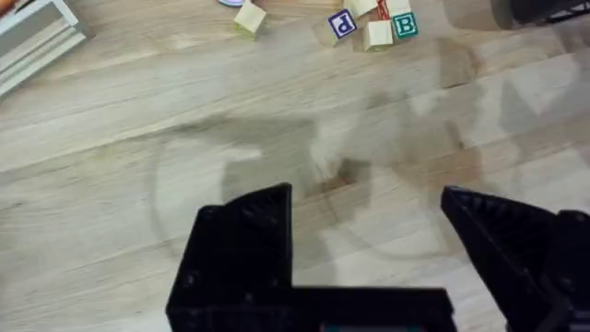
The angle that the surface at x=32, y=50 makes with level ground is 1°.
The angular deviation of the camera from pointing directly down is 7°.
